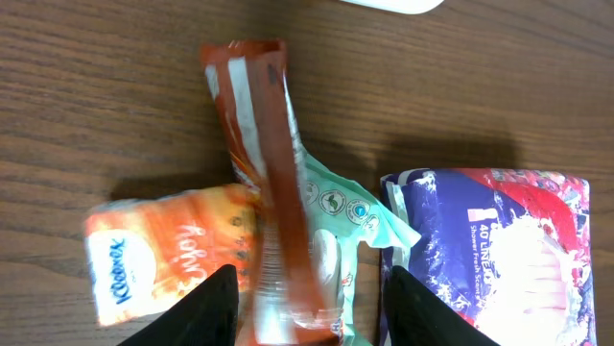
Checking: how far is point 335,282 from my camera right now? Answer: 15.0 centimeters
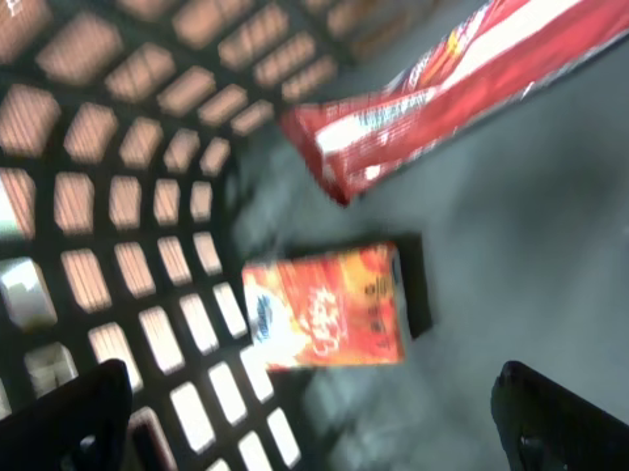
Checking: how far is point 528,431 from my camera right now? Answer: 8.2 centimeters
